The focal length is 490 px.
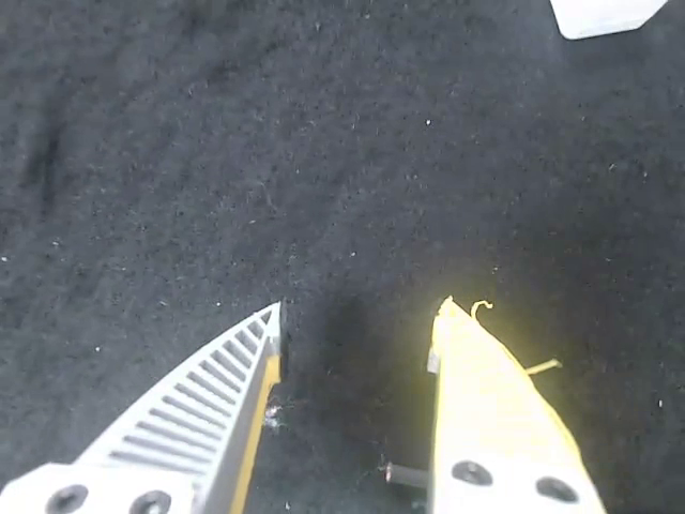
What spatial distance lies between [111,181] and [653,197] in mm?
172

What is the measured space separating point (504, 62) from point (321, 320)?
0.10 meters

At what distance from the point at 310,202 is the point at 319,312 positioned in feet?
0.11

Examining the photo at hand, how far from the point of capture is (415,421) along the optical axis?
147 millimetres

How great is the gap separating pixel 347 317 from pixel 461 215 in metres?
0.05

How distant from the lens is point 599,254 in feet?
0.51

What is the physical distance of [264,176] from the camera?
15.2 cm

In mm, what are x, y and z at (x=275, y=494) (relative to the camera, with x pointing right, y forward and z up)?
(-16, 143, -71)

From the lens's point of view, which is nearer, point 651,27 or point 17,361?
point 17,361

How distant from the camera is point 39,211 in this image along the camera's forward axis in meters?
0.15

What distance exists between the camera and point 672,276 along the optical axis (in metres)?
0.16

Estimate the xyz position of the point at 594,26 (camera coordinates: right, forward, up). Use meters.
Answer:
(0.085, 0.157, 0.072)

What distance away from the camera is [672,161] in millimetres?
159

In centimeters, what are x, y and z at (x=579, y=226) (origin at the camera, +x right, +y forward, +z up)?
(7.9, 15.6, 0.7)

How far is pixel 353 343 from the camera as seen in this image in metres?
0.15

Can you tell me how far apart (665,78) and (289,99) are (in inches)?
4.93

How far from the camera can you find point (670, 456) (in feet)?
0.49

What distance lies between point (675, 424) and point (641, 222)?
0.06 m

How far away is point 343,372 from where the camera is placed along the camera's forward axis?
14.7 centimetres
